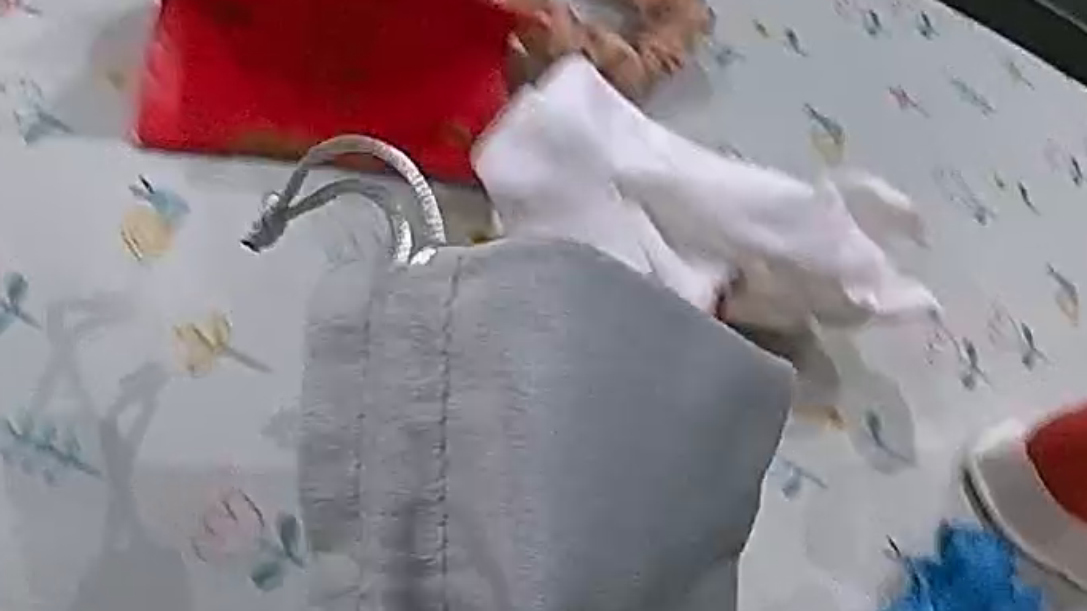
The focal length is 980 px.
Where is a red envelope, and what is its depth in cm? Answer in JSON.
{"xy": [277, 45], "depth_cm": 21.7}
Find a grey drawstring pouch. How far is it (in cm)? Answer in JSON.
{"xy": [533, 447], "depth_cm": 12.3}
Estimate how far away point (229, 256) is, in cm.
20.3
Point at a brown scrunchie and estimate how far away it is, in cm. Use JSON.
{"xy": [666, 8], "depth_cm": 25.9}
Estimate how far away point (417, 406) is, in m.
0.129
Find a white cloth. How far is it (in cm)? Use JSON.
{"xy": [578, 159], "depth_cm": 19.4}
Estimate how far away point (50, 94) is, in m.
0.204
